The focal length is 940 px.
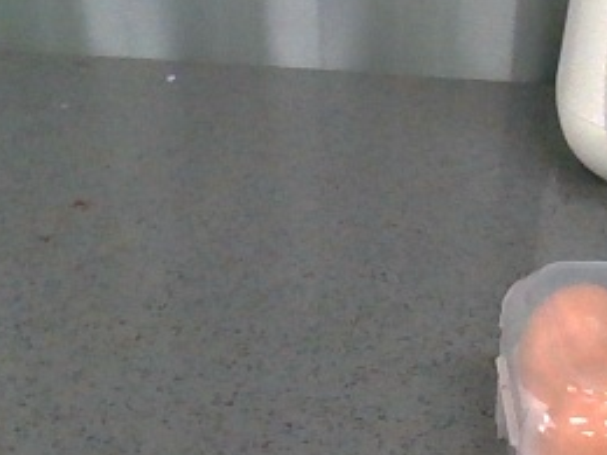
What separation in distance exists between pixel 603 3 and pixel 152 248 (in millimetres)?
266

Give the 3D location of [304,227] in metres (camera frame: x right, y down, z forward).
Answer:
(0.002, 0.001, 0.508)

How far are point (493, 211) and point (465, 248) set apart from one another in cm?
5.5

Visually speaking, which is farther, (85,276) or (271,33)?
(271,33)

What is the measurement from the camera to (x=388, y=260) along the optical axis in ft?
1.544

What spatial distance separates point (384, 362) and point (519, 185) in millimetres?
219

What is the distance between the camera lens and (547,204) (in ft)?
1.760

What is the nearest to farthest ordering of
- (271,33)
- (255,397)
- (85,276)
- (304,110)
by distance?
(255,397), (85,276), (304,110), (271,33)

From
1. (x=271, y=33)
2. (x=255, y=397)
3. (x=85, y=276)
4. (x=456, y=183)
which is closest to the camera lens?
(x=255, y=397)

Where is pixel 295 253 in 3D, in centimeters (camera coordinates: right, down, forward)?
(-0.3, 1.4, 47.8)

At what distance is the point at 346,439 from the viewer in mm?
332

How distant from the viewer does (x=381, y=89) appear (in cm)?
75.5

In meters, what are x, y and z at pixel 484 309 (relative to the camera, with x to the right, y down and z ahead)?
(0.083, 0.037, 0.422)

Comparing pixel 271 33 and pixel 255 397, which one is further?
pixel 271 33

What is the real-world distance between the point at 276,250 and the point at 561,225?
158 mm

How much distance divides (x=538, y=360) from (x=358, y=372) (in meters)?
0.106

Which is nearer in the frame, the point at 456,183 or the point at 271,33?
the point at 456,183

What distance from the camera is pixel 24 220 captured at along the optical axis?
20.39 inches

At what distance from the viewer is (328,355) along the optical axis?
1.265 ft

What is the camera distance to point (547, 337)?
29.0 cm

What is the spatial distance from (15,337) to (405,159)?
288mm

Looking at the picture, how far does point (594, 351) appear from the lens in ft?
0.920

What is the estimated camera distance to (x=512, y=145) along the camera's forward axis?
0.629 meters
